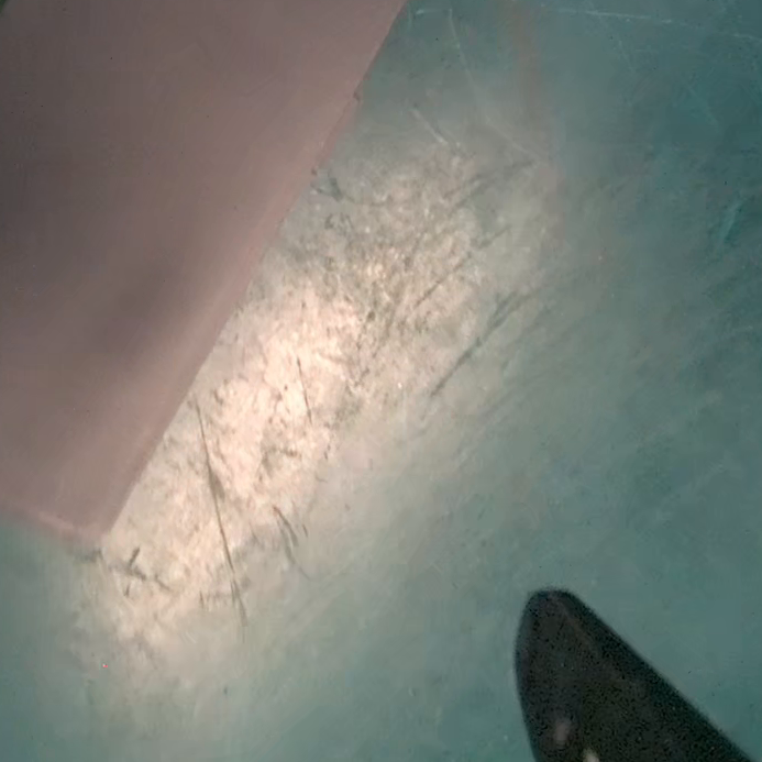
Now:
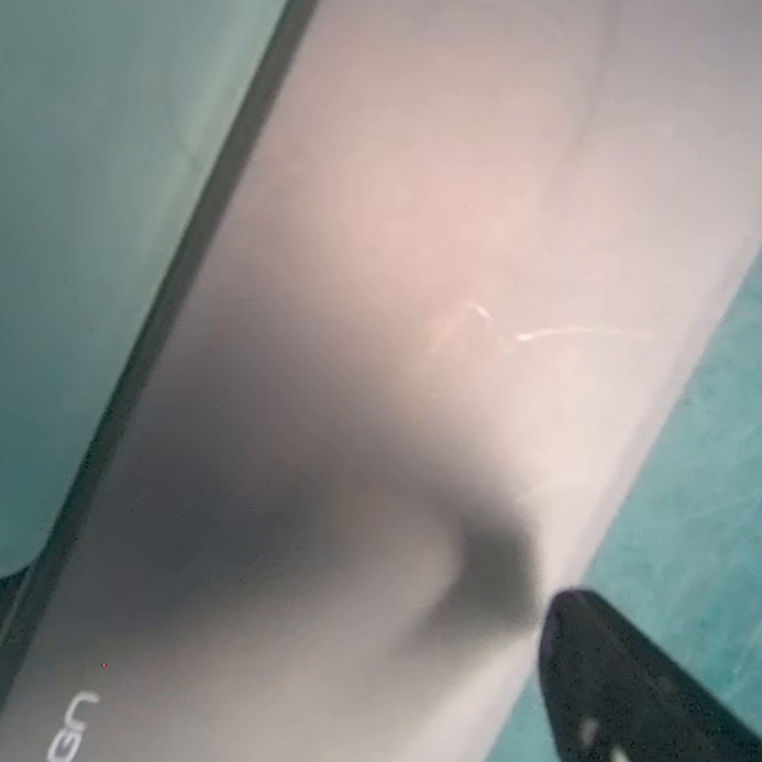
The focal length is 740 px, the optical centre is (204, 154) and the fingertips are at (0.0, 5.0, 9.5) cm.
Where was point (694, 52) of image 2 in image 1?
out of view
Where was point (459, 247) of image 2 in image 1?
[187, 0]
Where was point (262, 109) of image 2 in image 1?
out of view
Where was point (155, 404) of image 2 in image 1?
out of view
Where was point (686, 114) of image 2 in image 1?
out of view
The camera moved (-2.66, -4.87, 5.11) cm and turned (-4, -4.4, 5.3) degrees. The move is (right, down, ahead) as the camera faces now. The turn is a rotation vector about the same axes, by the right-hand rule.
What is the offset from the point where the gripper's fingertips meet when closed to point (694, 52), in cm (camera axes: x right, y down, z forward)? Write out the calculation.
Match in image 1: out of view, so can't triangulate
Depth ≈ 9.2 cm
Right of the camera = (x - centre x) × depth / focal length = (694 - 204) × 9.2 / 740 = 6.1 cm
Down from the camera = (y - centre y) × depth / focal length = (52 - 154) × 9.2 / 740 = -1.3 cm
From the fingertips = (right, down, depth) - fingertips = (6.1, -1.3, 9.2) - (0.0, 5.0, 9.5) = (6.1, -6.3, -0.3) cm
If I closed now, would that point be between the fingertips? no
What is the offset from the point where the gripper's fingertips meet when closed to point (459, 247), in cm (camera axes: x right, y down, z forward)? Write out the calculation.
Match in image 1: (187, 0)
Lens distortion: small
Corrected for the turn = (187, 0) rotated by (4, 4.4, -5.3) degrees = (227, -55)
Disparity in y = -55 - 247 = -302 px
Pixels from centre = -55 - 154 = -209 px
Depth = (focal length × move down - pixels from centre × move ahead) / disparity = (740 × (-4.87) - (-209) × 5.11) / (-302) = (-3603.8 - (-1067.99)) / (-302) = -2535.81 / (-302) = 8.4 cm
Right of the camera = (x - centre x) × depth / focal length = (459 - 204) × 8.4 / 740 = 2.9 cm
Down from the camera = (y - centre y) × depth / focal length = (247 - 154) × 8.4 / 740 = 1.1 cm
From the fingertips = (right, down, depth) - fingertips = (2.9, 1.1, 8.4) - (0.0, 5.0, 9.5) = (2.9, -3.9, -1.1) cm
If I closed now, would that point be between the fingertips? no
